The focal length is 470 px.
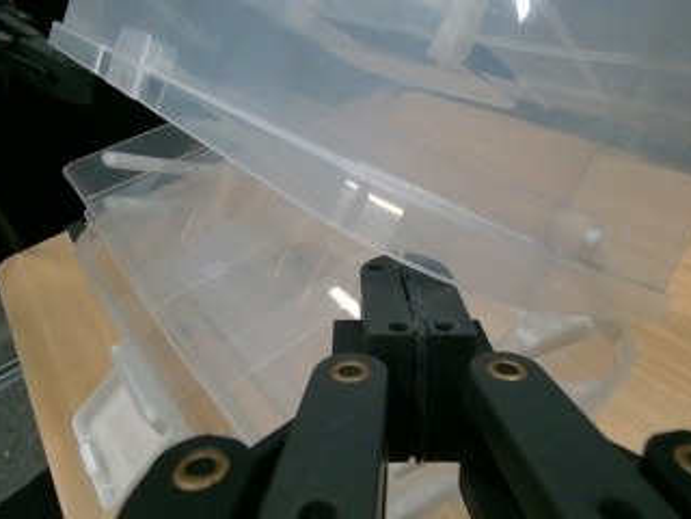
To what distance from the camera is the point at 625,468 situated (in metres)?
0.048

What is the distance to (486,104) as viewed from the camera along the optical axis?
0.091 m

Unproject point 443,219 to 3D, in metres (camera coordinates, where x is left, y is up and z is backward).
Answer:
(-0.018, 0.007, -0.086)

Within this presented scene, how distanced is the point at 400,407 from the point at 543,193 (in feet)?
0.164

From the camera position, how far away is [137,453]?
23.3 cm

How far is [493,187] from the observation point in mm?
91

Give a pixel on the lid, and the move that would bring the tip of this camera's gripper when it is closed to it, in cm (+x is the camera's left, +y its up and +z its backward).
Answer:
[424, 139], offset (-0.3, 3.1, 1.8)

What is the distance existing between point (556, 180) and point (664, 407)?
0.267m

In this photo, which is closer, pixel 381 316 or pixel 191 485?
pixel 191 485

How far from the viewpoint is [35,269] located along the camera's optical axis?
19.64 inches

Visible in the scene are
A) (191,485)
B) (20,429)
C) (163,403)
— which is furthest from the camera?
(20,429)

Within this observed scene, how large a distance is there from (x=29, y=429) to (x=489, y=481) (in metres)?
1.333

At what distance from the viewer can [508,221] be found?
0.090 m

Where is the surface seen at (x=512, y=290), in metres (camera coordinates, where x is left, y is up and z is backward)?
(-0.031, -0.006, -0.085)

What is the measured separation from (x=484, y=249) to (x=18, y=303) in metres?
0.507

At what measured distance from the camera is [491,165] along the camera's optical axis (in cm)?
9.1

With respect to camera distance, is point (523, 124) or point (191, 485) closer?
point (191, 485)

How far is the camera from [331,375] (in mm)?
69
